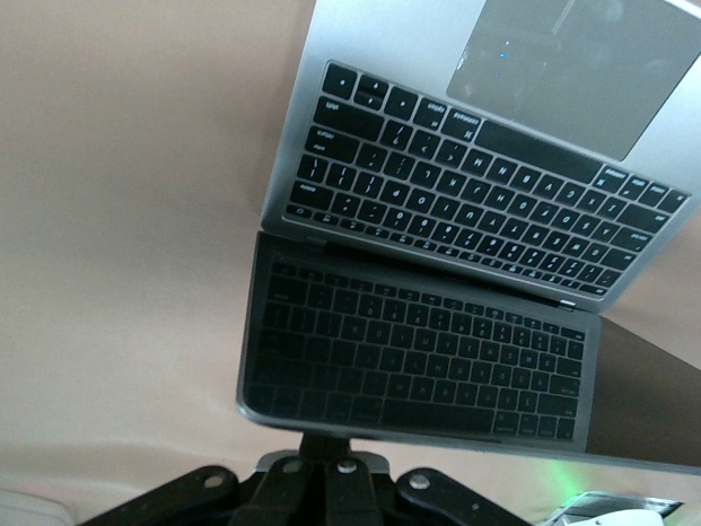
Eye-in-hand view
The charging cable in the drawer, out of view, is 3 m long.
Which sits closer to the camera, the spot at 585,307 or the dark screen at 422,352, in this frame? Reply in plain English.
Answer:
The dark screen at 422,352, it seems.
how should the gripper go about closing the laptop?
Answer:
Push the lid gently by its outer edge and keep hard parts off the display and keys.
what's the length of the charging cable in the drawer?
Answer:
It's 3 m long.
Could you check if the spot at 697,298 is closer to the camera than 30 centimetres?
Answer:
No
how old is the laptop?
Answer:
Can't tell its age from a photo.
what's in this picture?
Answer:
An open silver laptop with black keys on a pale beige surface, its keyboard mirrored in the display, with black gripper parts at the bottom edge.
